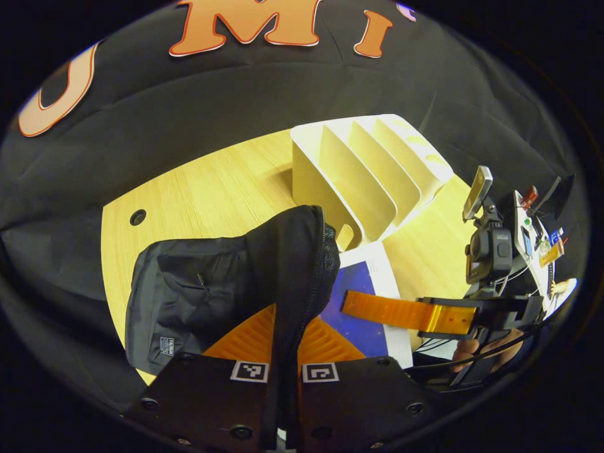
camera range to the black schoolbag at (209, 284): 271 mm.
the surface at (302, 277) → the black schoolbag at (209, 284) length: 215 mm.
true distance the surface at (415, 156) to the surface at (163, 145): 590 mm.
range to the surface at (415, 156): 372 mm.
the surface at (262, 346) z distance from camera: 85 mm.
